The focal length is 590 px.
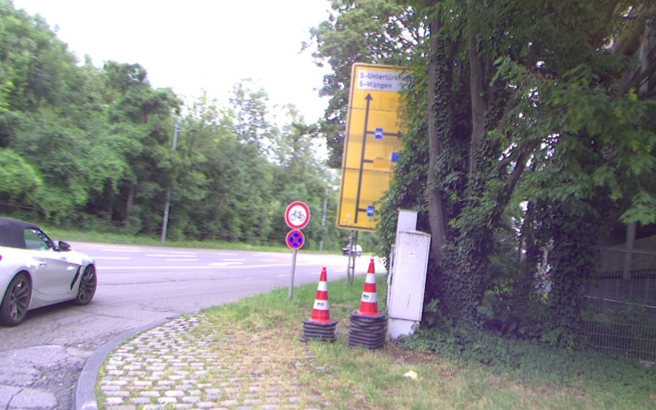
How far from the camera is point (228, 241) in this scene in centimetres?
5311

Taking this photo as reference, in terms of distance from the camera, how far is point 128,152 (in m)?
40.6

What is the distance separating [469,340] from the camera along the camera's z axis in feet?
28.4

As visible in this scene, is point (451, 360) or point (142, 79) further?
point (142, 79)

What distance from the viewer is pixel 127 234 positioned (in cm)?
3831

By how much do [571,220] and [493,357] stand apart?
2.64 m

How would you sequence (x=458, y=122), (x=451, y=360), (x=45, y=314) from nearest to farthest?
(x=451, y=360) → (x=45, y=314) → (x=458, y=122)

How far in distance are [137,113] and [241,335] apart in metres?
31.0

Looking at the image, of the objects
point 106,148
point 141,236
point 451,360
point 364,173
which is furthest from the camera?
point 141,236

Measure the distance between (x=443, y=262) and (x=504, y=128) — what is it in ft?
7.37

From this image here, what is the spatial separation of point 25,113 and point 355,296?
3043cm

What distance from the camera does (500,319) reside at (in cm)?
947

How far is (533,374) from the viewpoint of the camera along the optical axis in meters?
7.49

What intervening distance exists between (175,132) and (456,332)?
3696 cm

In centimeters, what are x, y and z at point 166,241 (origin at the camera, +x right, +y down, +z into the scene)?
(-1098, 253, 4270)

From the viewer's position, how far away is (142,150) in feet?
122

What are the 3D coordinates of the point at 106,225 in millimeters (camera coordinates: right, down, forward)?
(-13278, 1282, 38029)

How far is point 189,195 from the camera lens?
44.0m

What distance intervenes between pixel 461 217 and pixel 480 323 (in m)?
2.30

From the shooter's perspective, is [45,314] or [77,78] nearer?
[45,314]

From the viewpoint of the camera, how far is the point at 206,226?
4981 cm

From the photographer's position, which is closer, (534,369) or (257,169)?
(534,369)

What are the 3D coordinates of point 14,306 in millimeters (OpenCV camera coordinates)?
(-3926, 1266, 8010)
